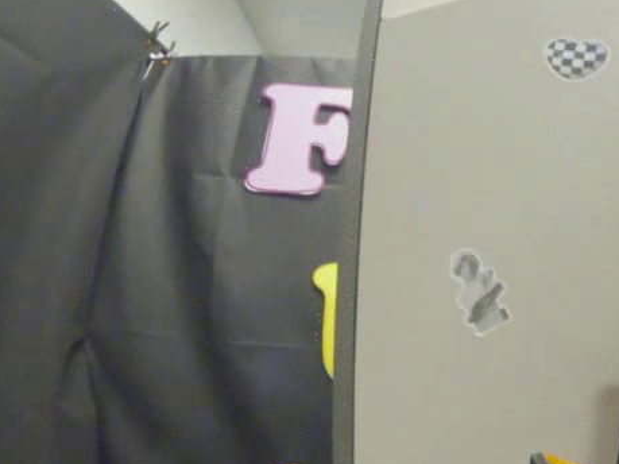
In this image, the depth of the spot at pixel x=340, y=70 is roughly 122.6 cm.
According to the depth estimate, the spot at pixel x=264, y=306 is 99.2 cm from the camera.
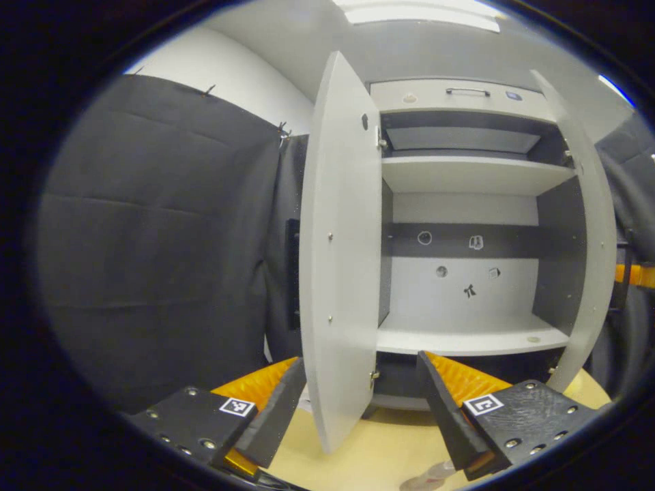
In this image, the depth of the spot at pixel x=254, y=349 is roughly 101.5 cm.
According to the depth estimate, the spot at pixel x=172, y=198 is 75.4 cm from the camera.
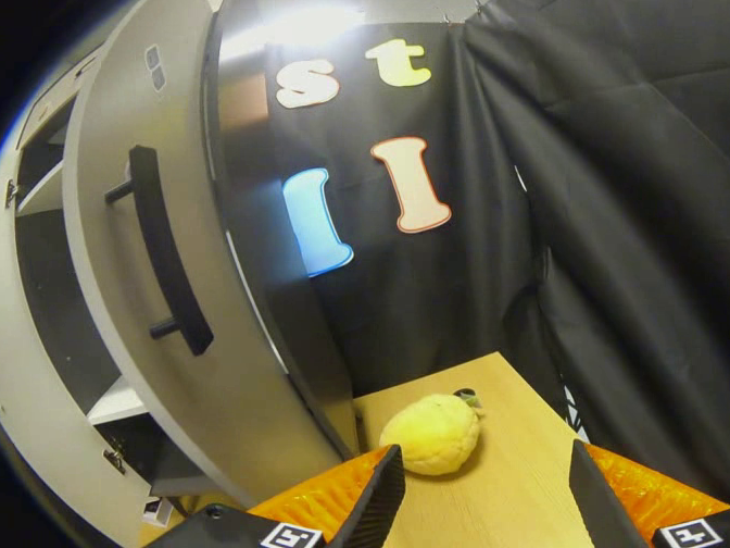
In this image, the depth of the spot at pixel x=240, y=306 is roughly 36.2 cm.
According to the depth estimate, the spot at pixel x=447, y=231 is 95.0 cm from the camera.
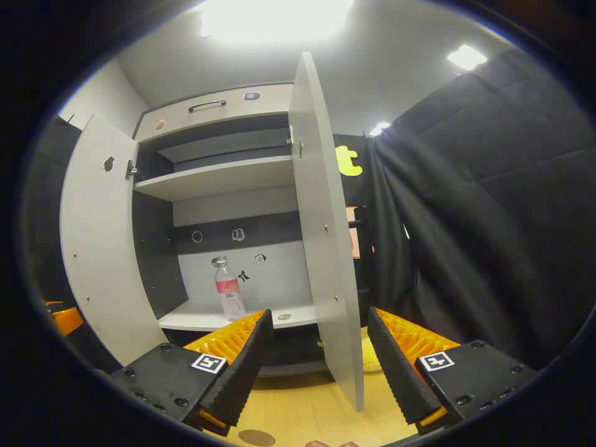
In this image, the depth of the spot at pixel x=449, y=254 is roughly 73.1 cm.
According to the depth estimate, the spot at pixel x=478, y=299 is 51.7 cm from the camera.
